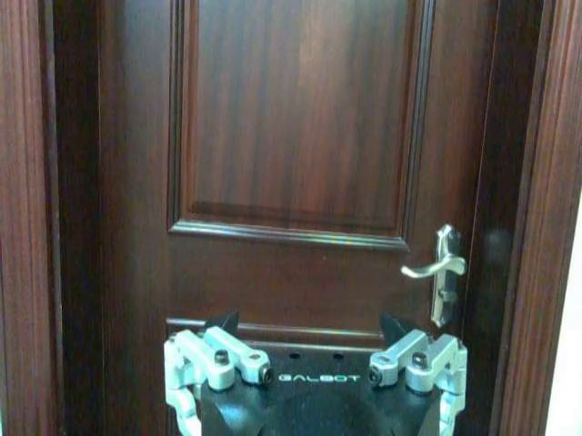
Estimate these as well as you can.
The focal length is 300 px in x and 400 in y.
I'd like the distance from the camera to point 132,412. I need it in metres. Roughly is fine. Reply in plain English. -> Approximately 0.54 m.
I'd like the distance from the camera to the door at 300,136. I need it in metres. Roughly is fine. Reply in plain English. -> Approximately 0.51 m.
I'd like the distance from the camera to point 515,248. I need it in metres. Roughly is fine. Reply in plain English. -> Approximately 0.44 m.
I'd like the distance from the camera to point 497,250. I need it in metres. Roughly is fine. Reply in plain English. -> Approximately 0.47 m.
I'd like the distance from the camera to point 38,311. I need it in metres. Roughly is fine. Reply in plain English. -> Approximately 0.41 m.
